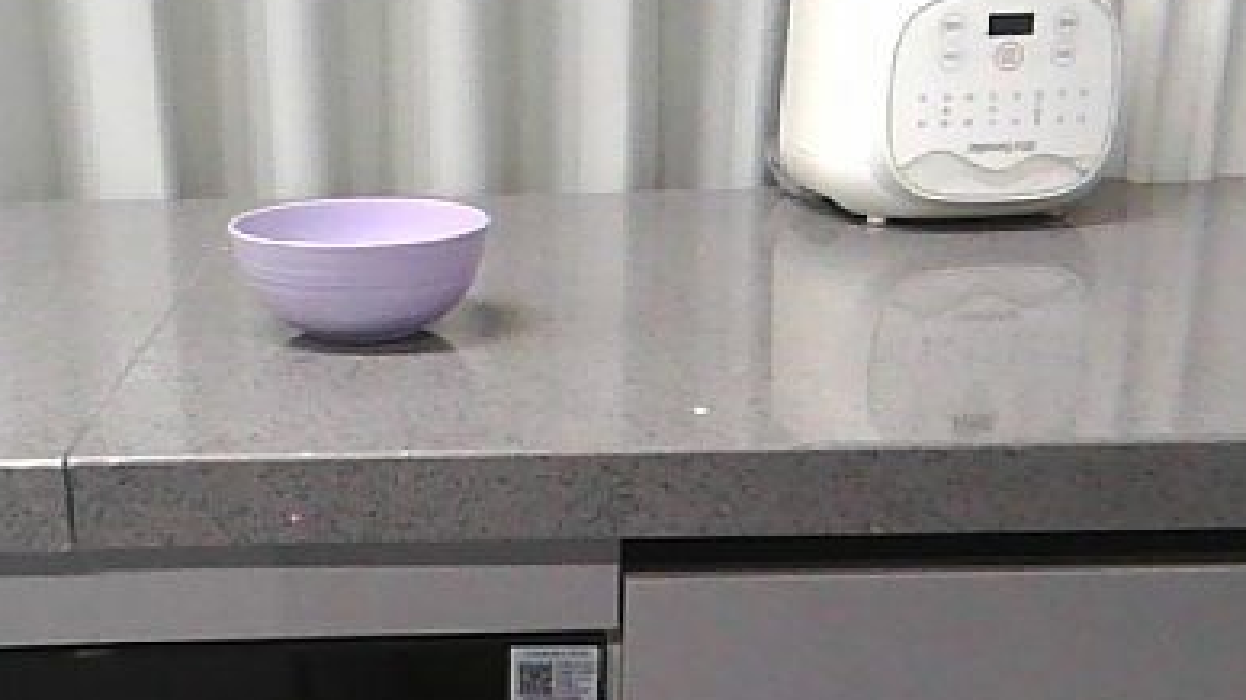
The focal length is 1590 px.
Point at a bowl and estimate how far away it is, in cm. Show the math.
Position in the image: (354, 268)
Edges: (242, 269), (476, 269)
Size in the image = 476 - 242 = 234 px
Real size ≈ 11.5 cm
Distance from the camera = focal length × real size / size in the image = 1590 × 11.5 / 234 = 78.1 cm
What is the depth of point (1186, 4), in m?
1.17
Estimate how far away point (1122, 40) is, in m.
1.01
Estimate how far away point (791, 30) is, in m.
1.12
